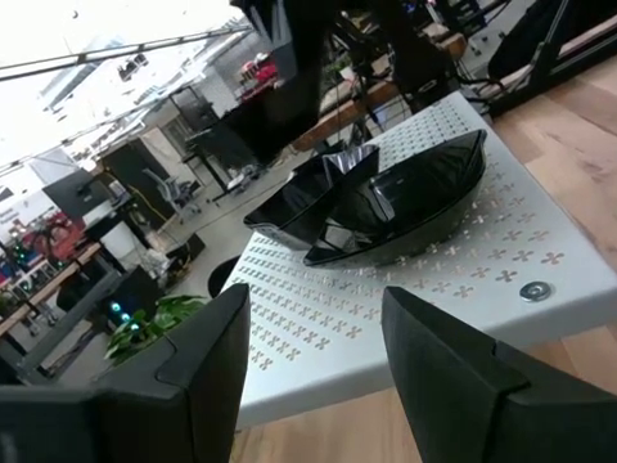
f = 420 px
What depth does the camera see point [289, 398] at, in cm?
Depth: 21.4 centimetres.

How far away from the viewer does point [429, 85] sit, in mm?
688 millimetres, roughly.

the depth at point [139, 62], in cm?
Its depth is about 404.1 centimetres.

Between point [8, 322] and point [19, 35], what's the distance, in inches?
They're about 88.9 inches apart.

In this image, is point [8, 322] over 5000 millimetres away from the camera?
no

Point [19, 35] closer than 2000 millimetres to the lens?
no

